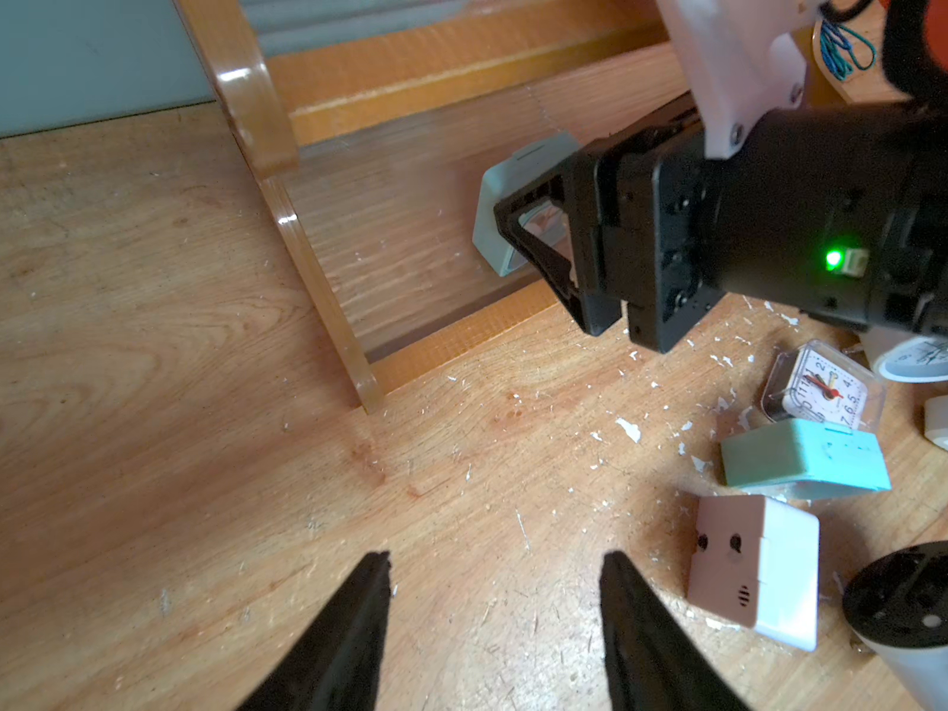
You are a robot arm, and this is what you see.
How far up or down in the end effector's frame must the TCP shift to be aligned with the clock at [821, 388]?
Down 2.6 inches

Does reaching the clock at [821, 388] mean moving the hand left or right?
Right

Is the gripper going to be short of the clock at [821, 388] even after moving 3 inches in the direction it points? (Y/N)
Y

